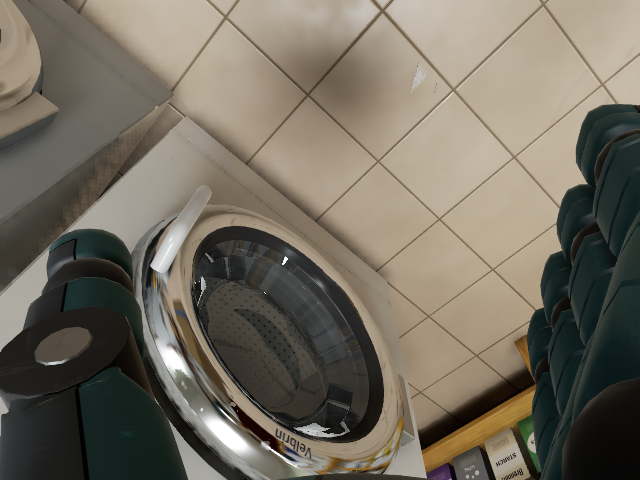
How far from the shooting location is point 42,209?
0.536m

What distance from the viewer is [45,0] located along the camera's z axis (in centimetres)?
75.5

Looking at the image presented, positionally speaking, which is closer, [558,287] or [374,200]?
[558,287]

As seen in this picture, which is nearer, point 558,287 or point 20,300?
point 558,287

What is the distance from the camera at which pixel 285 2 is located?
81.2 cm

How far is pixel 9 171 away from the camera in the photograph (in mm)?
456

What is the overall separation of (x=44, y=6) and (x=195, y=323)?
0.641 meters

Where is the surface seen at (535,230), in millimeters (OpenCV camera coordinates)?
(506, -22, 1043)

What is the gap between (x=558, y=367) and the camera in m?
0.138

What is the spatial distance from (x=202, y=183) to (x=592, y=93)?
780 millimetres

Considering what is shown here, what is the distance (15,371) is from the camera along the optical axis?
10.4 centimetres

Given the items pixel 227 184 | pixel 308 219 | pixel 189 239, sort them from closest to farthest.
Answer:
pixel 189 239, pixel 227 184, pixel 308 219

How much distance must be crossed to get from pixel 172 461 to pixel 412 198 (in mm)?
955

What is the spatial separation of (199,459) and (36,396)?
367mm

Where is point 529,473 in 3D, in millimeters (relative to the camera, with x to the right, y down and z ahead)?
(513, 571, 1086)

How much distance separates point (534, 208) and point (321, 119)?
52.7 centimetres

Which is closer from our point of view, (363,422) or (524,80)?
(363,422)

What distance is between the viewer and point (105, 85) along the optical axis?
70.7cm

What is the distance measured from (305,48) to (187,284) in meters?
0.560

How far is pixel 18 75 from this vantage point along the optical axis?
0.493 m

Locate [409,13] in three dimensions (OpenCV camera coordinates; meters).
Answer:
(0.165, -0.417, 0.818)

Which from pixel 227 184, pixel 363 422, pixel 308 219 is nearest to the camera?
pixel 363 422

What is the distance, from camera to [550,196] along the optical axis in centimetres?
99.9
